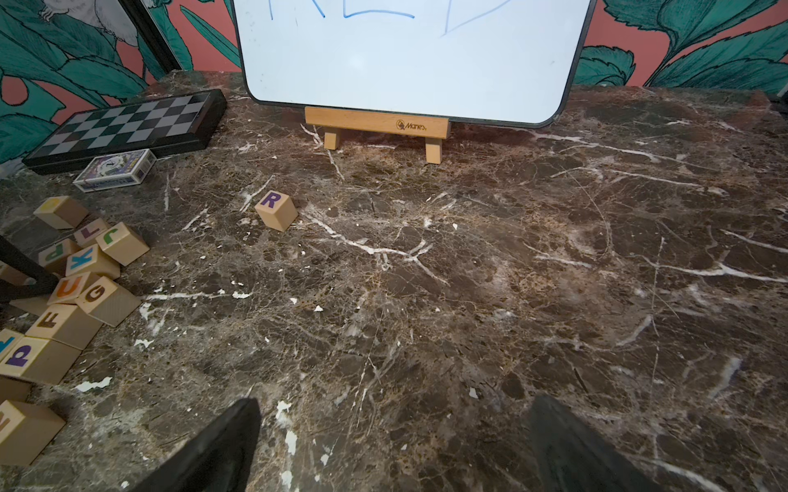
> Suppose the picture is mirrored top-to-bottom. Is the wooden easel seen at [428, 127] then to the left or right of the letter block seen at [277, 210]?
Right.
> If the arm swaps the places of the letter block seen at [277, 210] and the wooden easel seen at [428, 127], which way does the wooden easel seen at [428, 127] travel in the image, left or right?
Left.
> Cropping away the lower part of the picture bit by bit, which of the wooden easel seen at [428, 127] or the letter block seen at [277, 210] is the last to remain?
The wooden easel.
